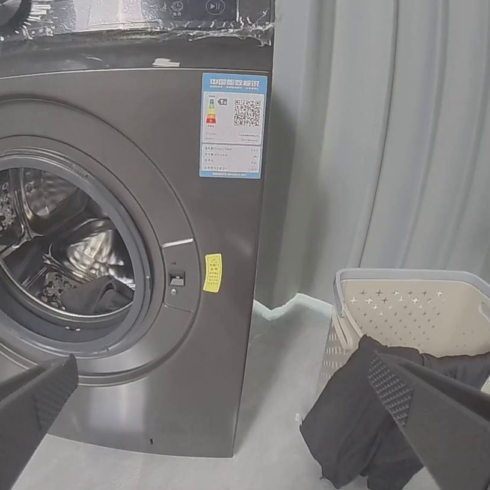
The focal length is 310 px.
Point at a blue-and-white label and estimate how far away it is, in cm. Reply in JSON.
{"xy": [231, 98], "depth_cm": 31.2}
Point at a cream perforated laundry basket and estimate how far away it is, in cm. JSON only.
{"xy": [443, 314], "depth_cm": 63.9}
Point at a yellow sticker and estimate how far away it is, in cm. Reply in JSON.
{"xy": [211, 285], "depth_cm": 38.4}
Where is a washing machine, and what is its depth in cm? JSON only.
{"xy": [74, 121], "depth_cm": 33.1}
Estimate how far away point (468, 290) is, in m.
0.598
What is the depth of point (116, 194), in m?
0.361
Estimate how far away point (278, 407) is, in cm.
66.7
